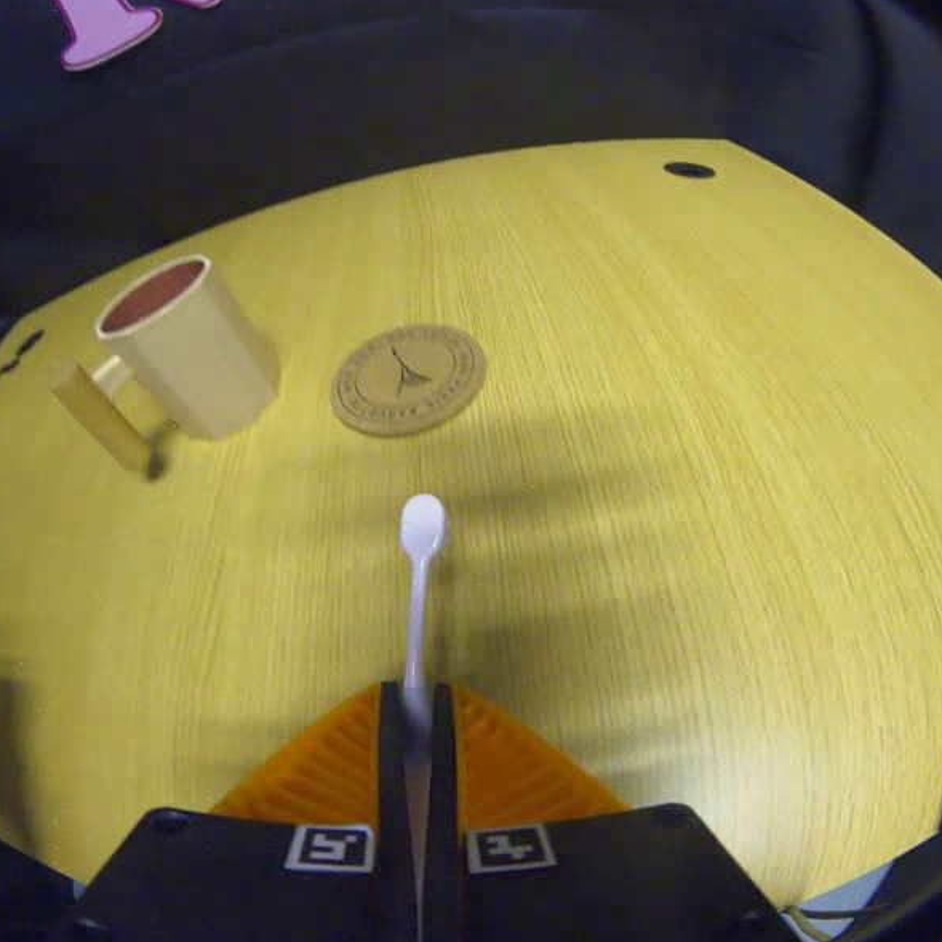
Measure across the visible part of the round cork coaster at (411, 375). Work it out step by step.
Physical size ≈ 9.2 cm
Edges: (334, 411), (480, 349)
Size in pixels = √((480 − 334)² + (411 − 349)²) = 159 px
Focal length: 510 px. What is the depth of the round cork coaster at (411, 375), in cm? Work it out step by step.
Distance = focal length × physical size / size in pixels = 510 × 9.2 / 159 = 29.5 cm
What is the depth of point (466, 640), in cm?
18.6
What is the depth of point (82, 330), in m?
0.503
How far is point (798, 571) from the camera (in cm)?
15.4
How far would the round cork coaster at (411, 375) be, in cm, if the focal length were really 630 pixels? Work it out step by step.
Distance = focal length × physical size / size in pixels = 630 × 9.2 / 159 = 36.5 cm
